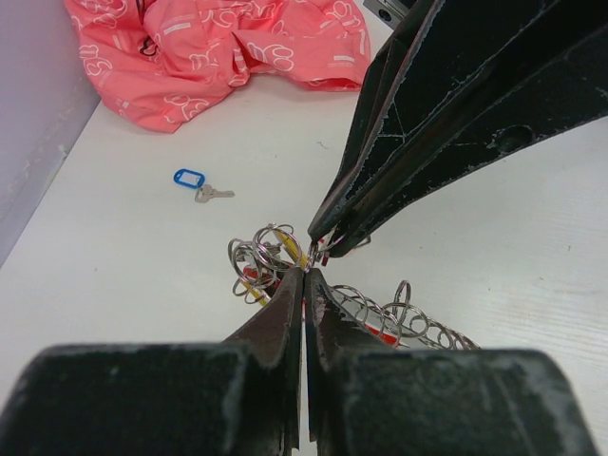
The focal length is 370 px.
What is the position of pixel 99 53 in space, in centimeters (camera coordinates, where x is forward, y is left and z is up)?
(51.7, 29.7, 24.5)

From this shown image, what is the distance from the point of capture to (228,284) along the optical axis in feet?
1.318

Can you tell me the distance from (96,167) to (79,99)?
0.469 ft

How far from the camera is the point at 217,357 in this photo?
0.109 feet

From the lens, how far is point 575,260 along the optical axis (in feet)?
1.082

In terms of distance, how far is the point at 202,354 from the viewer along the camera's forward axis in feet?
0.110

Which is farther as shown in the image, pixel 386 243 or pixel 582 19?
pixel 386 243

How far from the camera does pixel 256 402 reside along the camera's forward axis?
4.1cm

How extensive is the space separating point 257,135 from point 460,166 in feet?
1.310

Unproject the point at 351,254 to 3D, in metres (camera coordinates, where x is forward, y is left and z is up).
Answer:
(0.383, -0.042, -0.028)

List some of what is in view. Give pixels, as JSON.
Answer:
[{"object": "keyring", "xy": [262, 256]}]

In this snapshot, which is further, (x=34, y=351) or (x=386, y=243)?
(x=34, y=351)

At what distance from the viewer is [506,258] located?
34.4 centimetres

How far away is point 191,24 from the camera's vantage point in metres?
0.492

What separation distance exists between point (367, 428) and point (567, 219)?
0.396 meters

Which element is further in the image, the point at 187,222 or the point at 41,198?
the point at 41,198

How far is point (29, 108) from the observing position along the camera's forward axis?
1.705 feet

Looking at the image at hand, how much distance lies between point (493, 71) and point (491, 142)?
0.064 feet
